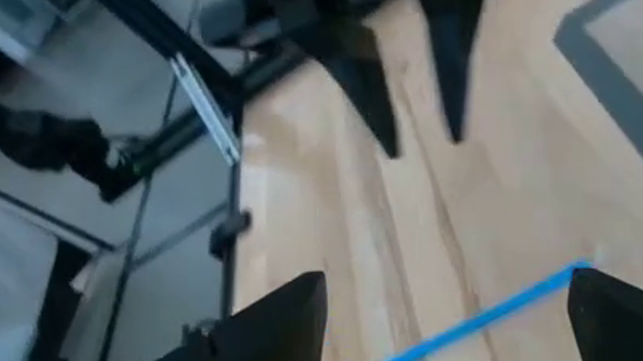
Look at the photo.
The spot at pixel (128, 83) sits 4336mm from the camera.
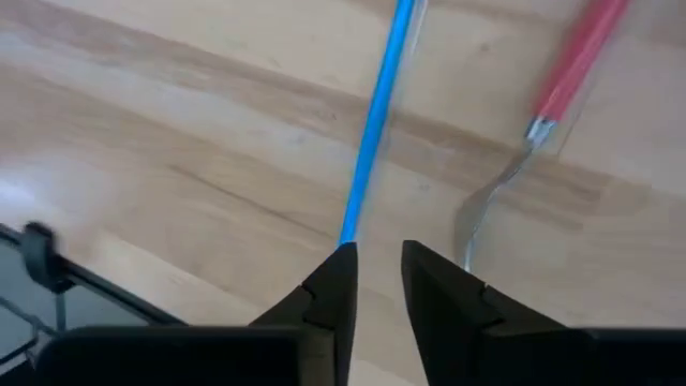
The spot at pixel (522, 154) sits 143mm from the camera.
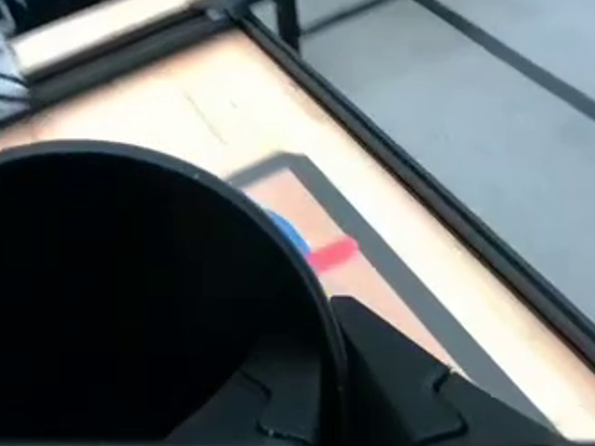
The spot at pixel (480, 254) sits 504mm from the camera.
